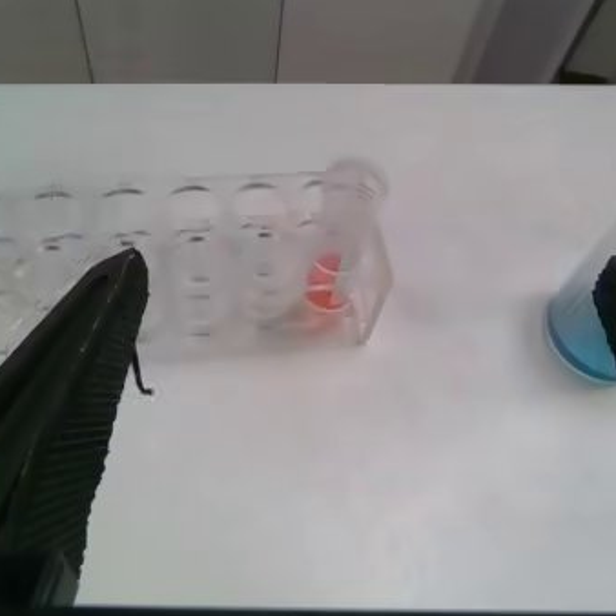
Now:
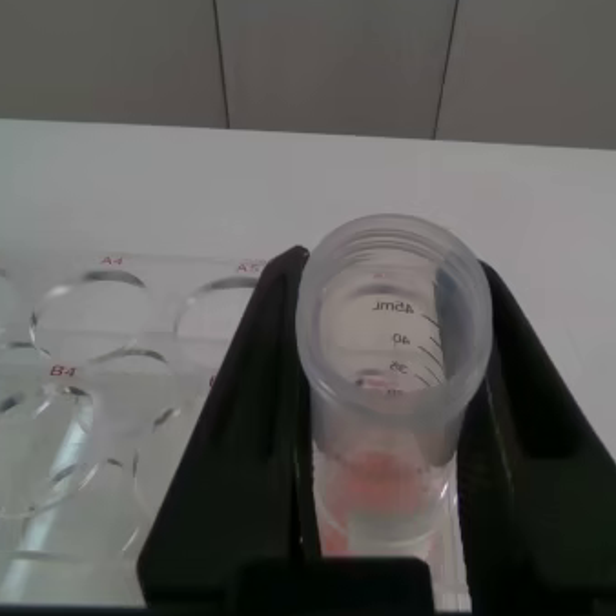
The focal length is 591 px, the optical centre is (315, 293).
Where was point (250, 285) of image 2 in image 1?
[199, 190]
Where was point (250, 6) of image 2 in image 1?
out of view
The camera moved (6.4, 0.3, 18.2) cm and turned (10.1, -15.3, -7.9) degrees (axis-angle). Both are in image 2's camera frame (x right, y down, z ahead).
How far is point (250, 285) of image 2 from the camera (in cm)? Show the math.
In image 1: (199, 190)
Lens distortion: small
Without the rotation = (199, 190) rotated by (-10.1, 15.3, 7.9) degrees = (366, 292)
Disparity in x = 366 - 250 = 116 px
Pixels from centre = 366 - 315 = 51 px
Depth = (focal length · move right - pixels from centre · move ahead) / disparity = (591 · 6.4 - 51 · 18.2) / 116 = (3782.4 - 928.2) / 116 = 2854.2 / 116 = 24.6 cm
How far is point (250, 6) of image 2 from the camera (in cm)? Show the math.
In image 1: out of view, so can't triangulate
Depth by eye ≈ 85.1 cm
